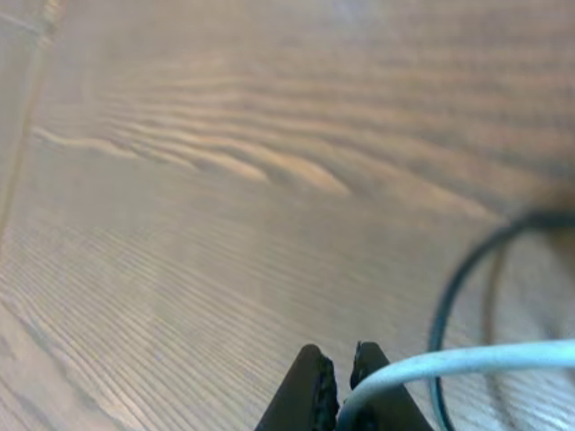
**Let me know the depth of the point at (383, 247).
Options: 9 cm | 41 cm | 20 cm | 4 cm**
20 cm

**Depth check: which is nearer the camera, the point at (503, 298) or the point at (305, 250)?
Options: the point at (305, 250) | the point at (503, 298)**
the point at (503, 298)

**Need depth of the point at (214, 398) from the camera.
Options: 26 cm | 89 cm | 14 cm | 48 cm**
26 cm

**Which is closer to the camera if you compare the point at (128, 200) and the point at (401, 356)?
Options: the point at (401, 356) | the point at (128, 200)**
the point at (401, 356)

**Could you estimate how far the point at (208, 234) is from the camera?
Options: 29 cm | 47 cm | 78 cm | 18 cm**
29 cm

